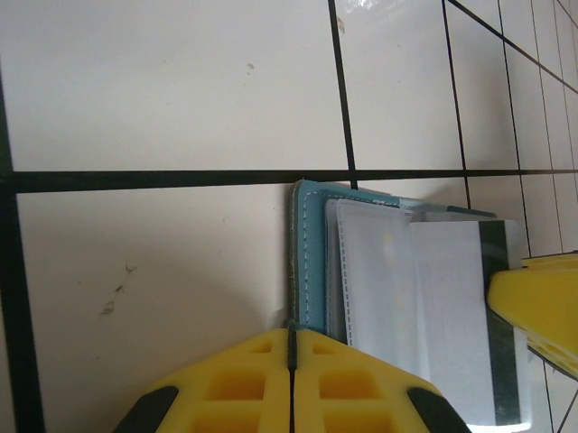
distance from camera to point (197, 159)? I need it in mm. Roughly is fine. ~88 mm
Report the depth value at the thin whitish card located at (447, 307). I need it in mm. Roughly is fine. ~137 mm
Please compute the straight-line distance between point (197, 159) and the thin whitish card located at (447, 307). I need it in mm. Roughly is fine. ~108 mm
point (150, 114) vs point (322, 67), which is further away point (322, 67)
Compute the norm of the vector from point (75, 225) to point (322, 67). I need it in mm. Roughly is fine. ~93 mm
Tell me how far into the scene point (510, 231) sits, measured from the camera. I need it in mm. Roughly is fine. ~153 mm
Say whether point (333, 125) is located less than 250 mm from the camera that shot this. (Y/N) Y
